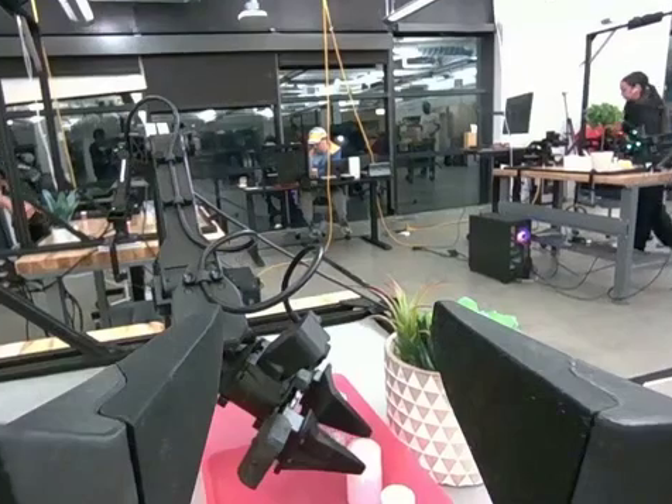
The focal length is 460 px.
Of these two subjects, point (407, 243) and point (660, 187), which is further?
point (407, 243)

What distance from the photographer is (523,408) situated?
76 mm

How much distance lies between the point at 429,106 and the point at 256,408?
16.822ft

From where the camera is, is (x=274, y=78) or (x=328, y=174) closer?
(x=328, y=174)

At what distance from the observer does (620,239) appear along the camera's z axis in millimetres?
3003

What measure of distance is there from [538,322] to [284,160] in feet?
7.561

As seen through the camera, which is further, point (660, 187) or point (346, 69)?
point (346, 69)

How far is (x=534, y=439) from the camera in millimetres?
73

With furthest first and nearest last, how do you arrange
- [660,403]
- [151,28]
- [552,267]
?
[151,28] > [552,267] > [660,403]

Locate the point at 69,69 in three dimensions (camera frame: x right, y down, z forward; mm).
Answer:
(-2536, -1738, 4102)

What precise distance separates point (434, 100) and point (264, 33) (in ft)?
6.422

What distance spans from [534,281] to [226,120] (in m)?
3.150

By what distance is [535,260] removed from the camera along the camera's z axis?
380.0cm

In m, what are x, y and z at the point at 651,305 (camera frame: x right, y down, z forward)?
(1.923, 0.328, 2.979)

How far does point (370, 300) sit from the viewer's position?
3.117 feet

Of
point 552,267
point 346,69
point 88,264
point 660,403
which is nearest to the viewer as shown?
point 660,403

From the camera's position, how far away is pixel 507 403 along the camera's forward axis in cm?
8.0

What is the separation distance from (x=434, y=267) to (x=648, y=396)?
399.2 centimetres

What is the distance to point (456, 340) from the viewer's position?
0.315 ft

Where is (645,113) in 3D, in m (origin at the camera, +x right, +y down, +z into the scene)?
(2.092, -0.941, 3.279)

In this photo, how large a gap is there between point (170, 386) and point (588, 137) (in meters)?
3.866

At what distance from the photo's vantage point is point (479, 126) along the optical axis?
17.300 ft

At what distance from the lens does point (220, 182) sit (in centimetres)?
460.2
